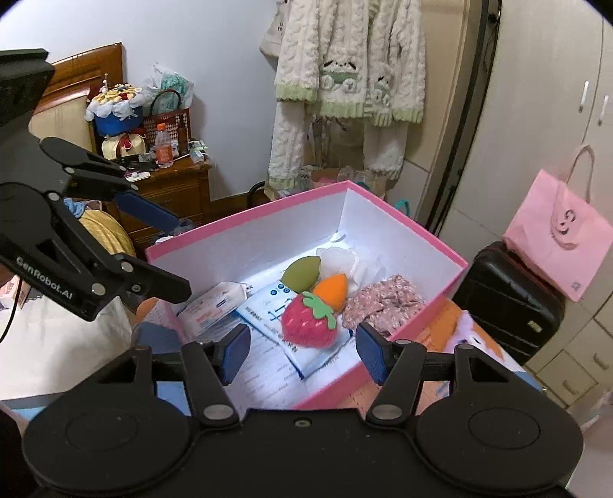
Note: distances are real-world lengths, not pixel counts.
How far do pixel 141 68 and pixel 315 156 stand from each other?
972mm

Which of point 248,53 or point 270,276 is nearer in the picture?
point 270,276

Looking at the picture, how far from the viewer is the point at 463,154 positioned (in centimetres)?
82.8

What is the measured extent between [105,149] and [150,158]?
0.686 feet

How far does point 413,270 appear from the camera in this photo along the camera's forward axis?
347 mm

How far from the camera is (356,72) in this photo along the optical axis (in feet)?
2.35

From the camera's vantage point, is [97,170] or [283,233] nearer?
[97,170]

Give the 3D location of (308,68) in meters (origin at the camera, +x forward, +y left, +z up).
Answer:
(0.664, -0.022, 0.560)

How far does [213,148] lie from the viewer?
131.8 centimetres

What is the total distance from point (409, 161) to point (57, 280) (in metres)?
1.24

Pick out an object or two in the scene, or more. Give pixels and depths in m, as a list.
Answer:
- wipes pack (213, 305): 0.299 m
- pink box (387, 215): 0.352 m
- plush strawberry (308, 324): 0.269 m

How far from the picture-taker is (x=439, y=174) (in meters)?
1.05

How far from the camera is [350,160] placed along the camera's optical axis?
1.33 metres

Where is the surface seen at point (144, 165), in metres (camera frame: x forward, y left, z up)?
(0.906, 0.586, 0.380)

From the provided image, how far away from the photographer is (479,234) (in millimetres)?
862

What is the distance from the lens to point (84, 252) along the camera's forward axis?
0.359 feet

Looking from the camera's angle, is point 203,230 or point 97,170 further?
point 203,230

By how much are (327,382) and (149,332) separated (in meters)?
0.21
